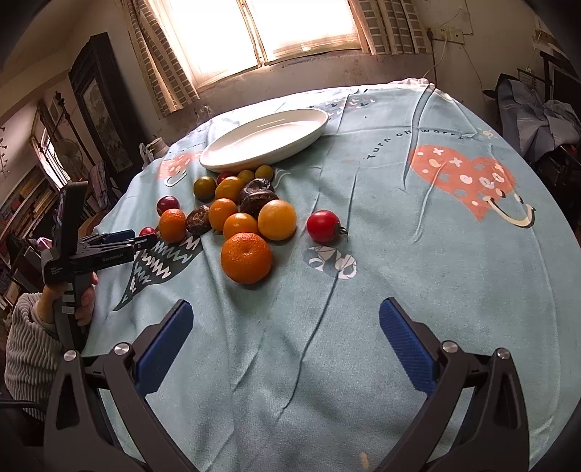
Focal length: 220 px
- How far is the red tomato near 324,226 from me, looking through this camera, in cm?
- Depth: 19.2 cm.
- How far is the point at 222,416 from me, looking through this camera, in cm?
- Depth: 10.9 cm.
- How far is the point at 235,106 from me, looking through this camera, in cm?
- Depth: 118.3 cm.
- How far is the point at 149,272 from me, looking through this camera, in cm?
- Depth: 25.2 cm.
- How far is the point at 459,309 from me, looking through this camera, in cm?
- Depth: 11.0 cm.
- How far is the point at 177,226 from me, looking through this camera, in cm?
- Depth: 26.2 cm.
